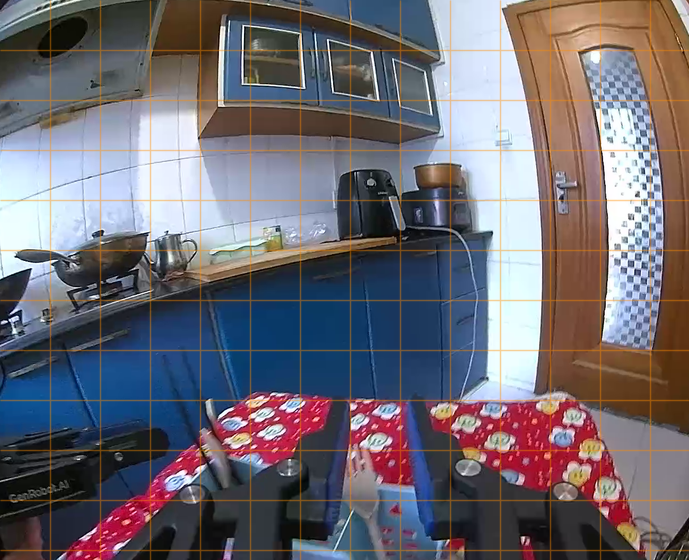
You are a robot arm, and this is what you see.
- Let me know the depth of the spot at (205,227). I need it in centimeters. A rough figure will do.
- 118 cm
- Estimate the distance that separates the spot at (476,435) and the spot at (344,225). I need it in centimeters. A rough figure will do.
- 108 cm
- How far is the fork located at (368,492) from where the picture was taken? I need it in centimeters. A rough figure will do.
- 19 cm
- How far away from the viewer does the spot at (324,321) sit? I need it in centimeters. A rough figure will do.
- 92 cm
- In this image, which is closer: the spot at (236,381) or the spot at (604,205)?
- the spot at (236,381)
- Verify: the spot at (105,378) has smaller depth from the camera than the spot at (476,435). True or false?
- false
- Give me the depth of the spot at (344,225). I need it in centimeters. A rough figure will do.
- 134 cm
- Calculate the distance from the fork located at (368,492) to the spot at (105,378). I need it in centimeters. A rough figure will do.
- 68 cm
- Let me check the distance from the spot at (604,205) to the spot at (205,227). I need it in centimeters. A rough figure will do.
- 157 cm
